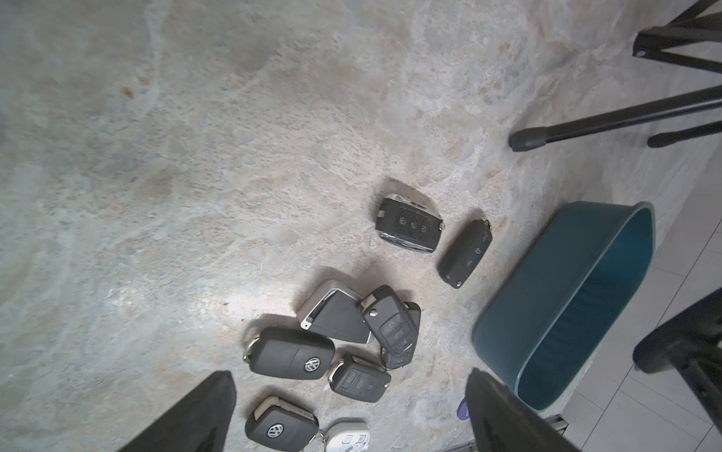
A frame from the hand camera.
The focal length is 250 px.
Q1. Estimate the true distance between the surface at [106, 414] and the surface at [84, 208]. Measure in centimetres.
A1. 12.3 cm

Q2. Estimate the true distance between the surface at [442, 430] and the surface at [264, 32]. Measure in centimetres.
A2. 46.0 cm

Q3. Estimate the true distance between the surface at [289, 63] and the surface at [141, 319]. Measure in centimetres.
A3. 16.3 cm

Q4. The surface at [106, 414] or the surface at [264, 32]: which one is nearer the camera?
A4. the surface at [264, 32]

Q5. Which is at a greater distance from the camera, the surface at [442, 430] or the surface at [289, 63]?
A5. the surface at [442, 430]

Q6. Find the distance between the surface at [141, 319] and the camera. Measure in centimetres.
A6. 14.8 cm

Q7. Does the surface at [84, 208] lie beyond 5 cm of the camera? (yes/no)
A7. yes

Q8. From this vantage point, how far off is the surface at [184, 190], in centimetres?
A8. 13.8 cm

